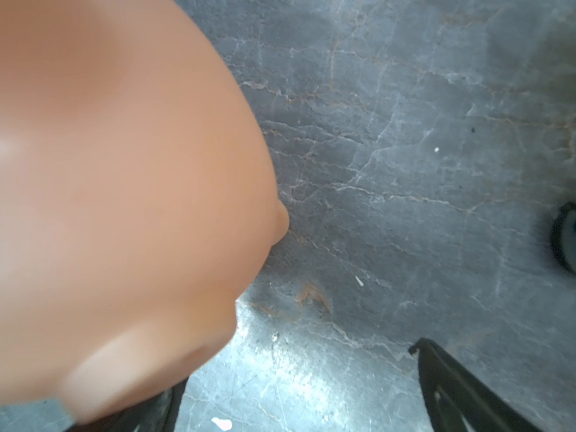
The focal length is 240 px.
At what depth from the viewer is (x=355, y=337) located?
0.400ft

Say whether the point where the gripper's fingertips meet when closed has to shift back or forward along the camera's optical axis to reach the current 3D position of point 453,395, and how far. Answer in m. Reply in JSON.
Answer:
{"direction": "back", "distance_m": 0.024}

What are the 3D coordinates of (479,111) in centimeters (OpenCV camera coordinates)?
(9.3, -4.7, 11.2)

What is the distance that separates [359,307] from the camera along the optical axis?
12.2 cm

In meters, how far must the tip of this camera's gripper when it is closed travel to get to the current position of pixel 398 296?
0.06

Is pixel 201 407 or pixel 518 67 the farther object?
pixel 201 407

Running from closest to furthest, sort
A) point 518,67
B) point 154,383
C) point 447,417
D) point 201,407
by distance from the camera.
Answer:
point 154,383 → point 447,417 → point 518,67 → point 201,407

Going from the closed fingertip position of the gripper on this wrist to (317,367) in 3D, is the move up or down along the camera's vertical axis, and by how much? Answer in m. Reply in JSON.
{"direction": "down", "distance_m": 0.023}

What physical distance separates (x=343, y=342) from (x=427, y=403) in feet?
0.14

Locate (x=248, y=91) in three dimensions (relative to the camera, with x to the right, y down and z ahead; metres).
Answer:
(-0.021, -0.063, 0.133)

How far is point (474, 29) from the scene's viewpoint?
0.369 ft

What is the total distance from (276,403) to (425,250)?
0.11 meters

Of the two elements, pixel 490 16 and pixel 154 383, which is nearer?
pixel 154 383

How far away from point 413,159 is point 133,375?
0.421ft

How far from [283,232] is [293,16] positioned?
107 mm

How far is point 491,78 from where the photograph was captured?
11.1cm

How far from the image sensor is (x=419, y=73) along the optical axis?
0.12 meters

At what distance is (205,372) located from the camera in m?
0.14

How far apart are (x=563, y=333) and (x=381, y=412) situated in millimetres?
91

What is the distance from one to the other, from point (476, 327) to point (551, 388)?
0.04 meters

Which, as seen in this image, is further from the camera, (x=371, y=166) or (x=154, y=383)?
(x=371, y=166)

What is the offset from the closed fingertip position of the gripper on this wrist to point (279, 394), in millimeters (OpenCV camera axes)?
(-10, 38, 34)

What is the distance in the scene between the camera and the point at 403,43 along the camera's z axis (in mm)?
119

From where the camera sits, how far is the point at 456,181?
0.11 meters

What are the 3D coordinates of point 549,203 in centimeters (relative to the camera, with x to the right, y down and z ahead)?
(12.2, -0.5, 10.6)

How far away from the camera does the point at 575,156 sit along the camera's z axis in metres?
0.10

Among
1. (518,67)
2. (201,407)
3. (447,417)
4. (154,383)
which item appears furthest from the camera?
(201,407)
